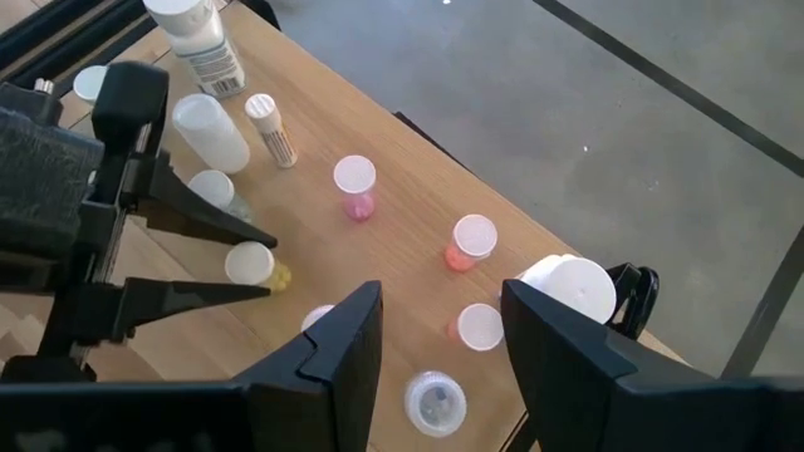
Which way is the white jar seen at (182,23), left or right of the gripper jaws?
[A] right
[B] left
B
What's the along-axis gap between the gripper tips and the white cap seen at (434,394)?
[A] 7.8 centimeters
[B] 15.5 centimeters
A
Tell me the along-axis distance from the gripper's tips to the white jar seen at (182,23).
[A] 20.0 centimeters
[B] 9.2 centimeters
[C] 4.3 centimeters
[D] 43.2 centimeters
A
How should the TCP move vertically in its camera image, up or down, to point straight at the white jar seen at (182,23)?
[A] up
[B] down
A
